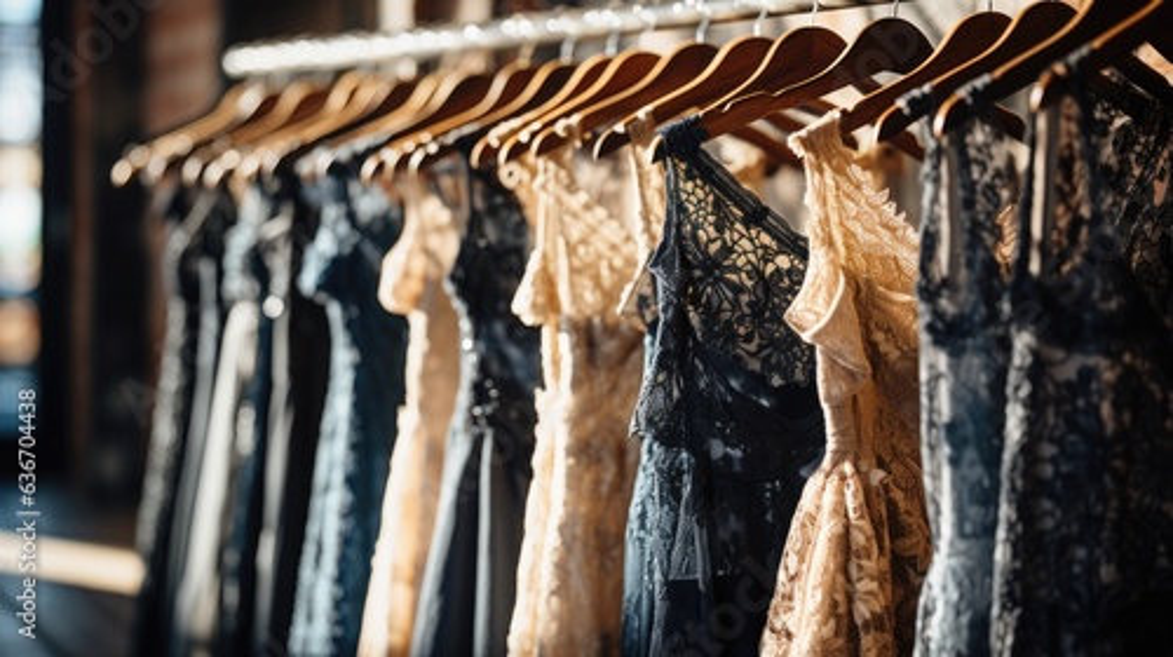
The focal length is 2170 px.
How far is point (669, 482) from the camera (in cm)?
214.6
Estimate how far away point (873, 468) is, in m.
2.052
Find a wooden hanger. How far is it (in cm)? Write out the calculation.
Location: (831, 78)
Edge pixels: (658, 148), (925, 38)
Span in the image = √((925 − 658)² + (148 − 38)²) = 289 px
Real span ≈ 28.0 cm
Distance from the camera = focal length × real span ÷ span in the image = 2170 × 28.0 ÷ 289 = 210.2 cm
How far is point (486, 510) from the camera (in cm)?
238.7
